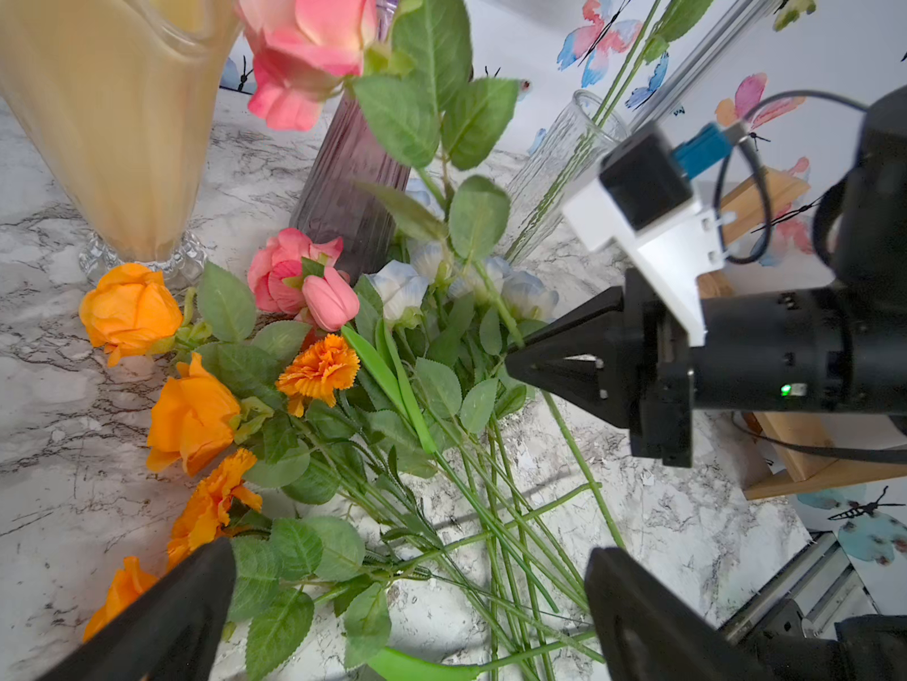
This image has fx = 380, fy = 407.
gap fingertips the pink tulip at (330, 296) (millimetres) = 220
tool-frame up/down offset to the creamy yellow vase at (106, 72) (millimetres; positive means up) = 113
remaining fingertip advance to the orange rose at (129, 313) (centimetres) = 18.2
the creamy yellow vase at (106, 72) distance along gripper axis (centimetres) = 13.4
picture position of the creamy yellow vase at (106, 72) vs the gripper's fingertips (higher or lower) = higher
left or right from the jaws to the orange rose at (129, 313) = left
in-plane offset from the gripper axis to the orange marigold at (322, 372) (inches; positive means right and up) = -2.4, -2.0
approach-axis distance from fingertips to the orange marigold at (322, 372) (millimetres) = 172
